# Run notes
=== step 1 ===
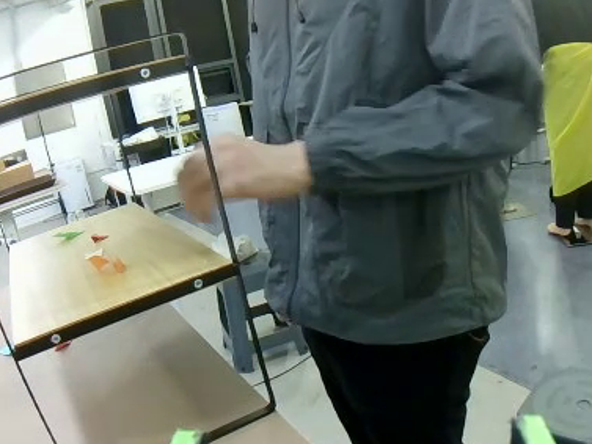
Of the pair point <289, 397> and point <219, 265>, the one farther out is point <289, 397>.
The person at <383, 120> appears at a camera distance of 54.6 cm.
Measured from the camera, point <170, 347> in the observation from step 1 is 71.8 cm away.
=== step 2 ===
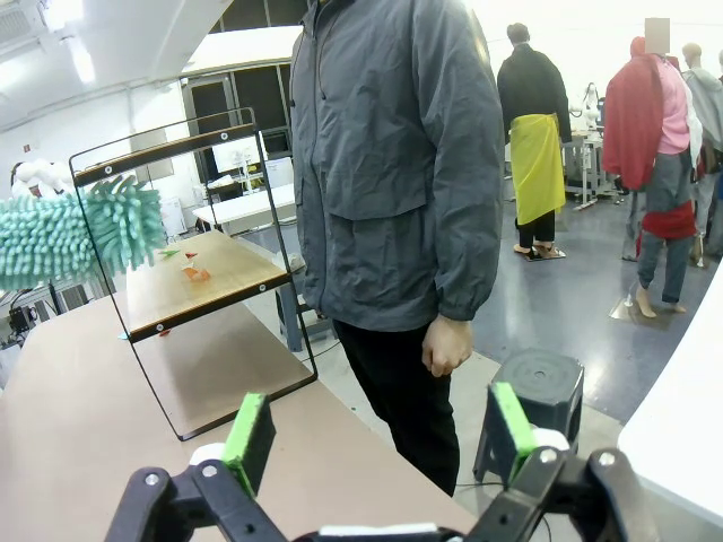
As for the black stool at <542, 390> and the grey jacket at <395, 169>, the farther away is the black stool.
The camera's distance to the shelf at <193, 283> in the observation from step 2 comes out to 50.9 cm.
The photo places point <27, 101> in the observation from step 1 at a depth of 38.5 cm.
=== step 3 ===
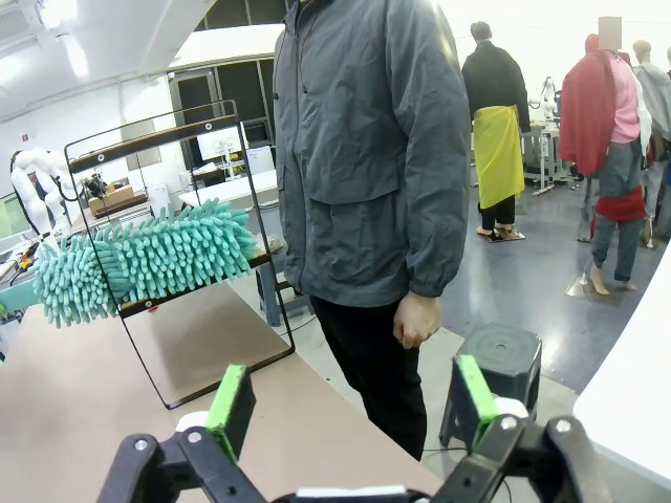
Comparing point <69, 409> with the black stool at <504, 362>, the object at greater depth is the black stool at <504, 362>.
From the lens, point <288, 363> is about 52.8 cm away.
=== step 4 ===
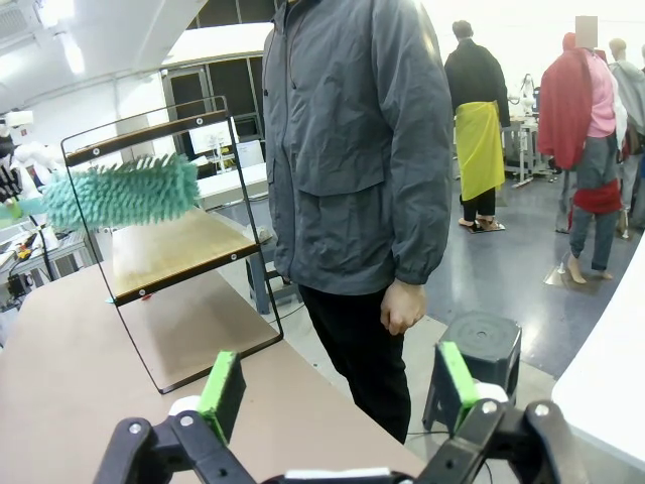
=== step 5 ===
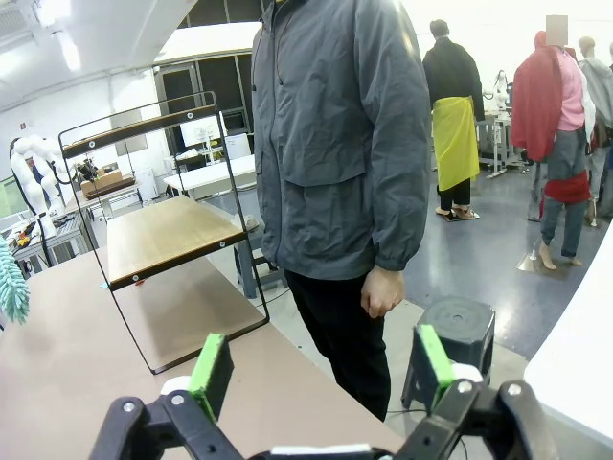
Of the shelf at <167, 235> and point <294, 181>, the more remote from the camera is point <294, 181>.
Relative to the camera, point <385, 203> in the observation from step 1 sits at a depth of 62.7 cm.
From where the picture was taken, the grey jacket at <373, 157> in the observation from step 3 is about 60.8 cm away.
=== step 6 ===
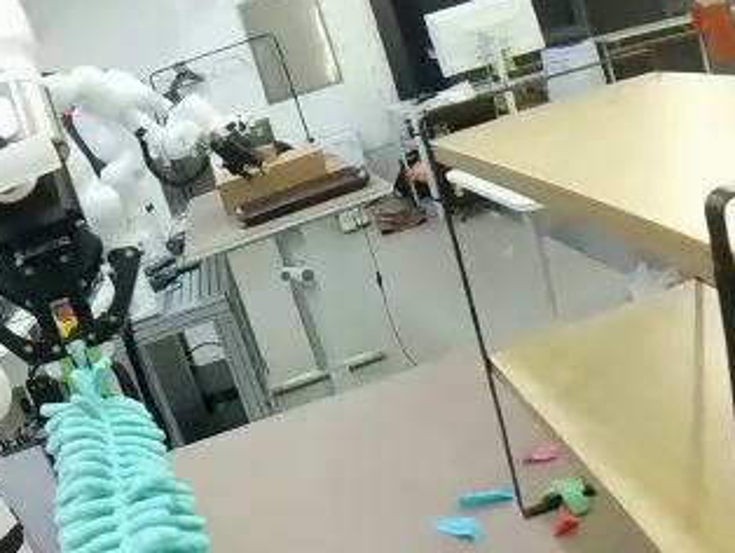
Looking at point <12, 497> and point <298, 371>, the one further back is point <298, 371>.
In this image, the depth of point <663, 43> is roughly 694.3 cm.
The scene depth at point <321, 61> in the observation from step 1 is 62.5 cm.
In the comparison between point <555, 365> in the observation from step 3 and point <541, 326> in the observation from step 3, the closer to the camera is point <555, 365> in the observation from step 3.
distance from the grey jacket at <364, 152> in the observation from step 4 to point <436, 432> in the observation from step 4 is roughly 109.1 cm
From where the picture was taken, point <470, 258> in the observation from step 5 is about 225.8 cm away.
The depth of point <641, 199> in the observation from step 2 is 226.6 cm.
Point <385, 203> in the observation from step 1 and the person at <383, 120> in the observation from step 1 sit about 11.5 cm from each other.
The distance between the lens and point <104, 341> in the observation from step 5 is 54.9 cm.
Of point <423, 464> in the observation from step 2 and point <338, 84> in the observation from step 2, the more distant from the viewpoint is point <423, 464> in the observation from step 2.
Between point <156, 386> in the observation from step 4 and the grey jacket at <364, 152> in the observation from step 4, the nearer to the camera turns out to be point <156, 386> in the observation from step 4.
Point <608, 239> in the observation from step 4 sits 168.0 cm from the camera.
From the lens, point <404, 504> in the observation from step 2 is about 33.8 cm away.
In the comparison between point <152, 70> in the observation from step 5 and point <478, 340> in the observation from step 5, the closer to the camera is point <478, 340> in the observation from step 5.
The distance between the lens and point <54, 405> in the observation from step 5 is 39.2 cm.
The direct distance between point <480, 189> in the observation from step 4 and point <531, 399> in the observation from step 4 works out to 198.3 cm.
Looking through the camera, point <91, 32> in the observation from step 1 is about 600.3 cm away.
